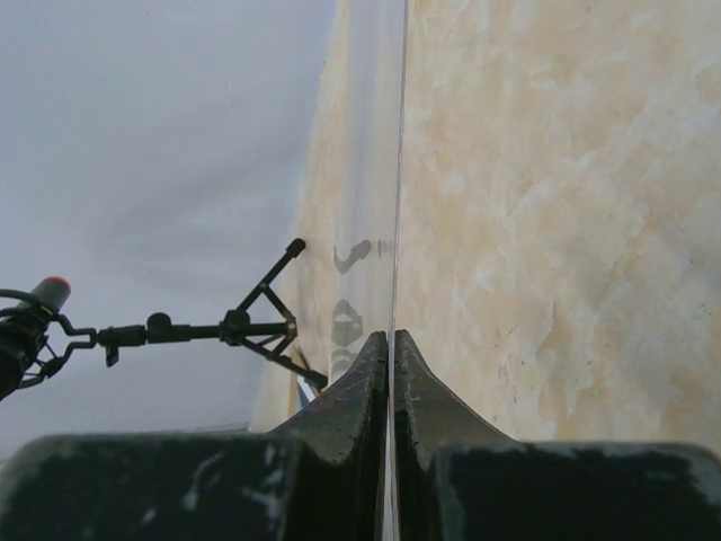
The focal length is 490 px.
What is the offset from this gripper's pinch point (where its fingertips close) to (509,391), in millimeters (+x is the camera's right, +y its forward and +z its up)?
(58, 68, -34)

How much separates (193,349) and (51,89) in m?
0.445

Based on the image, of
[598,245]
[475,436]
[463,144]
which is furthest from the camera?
[463,144]

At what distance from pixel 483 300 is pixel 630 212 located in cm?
9.3

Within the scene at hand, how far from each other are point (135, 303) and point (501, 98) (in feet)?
2.098

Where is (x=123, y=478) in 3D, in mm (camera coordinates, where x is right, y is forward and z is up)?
(-15, 33, -13)

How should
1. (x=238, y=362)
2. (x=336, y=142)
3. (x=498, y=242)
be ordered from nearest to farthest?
1. (x=498, y=242)
2. (x=336, y=142)
3. (x=238, y=362)

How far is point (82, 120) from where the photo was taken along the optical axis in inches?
20.46

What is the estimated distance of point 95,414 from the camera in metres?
0.884

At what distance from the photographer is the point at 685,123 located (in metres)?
0.137

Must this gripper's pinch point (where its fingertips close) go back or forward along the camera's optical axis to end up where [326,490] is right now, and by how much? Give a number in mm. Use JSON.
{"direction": "back", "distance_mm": 105}

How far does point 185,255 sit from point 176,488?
686mm

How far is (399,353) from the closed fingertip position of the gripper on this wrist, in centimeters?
2.5

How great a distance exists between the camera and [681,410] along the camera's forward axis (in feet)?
0.451

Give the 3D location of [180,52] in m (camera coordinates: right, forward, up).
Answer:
(-0.174, 0.491, 0.213)

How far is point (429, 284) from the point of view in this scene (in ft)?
0.948

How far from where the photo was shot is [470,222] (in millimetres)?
249

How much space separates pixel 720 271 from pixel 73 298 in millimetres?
742

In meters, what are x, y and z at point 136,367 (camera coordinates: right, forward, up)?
(-0.359, 0.818, -0.158)

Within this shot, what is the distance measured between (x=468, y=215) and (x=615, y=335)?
10.8 centimetres

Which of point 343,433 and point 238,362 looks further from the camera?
point 238,362

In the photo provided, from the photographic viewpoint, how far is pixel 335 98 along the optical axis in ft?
1.555

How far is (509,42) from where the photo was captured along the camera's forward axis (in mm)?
218

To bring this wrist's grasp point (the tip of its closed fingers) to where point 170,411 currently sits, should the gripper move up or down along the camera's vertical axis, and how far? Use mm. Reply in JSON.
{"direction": "down", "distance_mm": 240}

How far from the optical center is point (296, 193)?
24.99 inches

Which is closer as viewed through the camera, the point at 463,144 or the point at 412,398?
the point at 412,398

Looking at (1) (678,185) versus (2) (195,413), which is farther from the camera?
(2) (195,413)
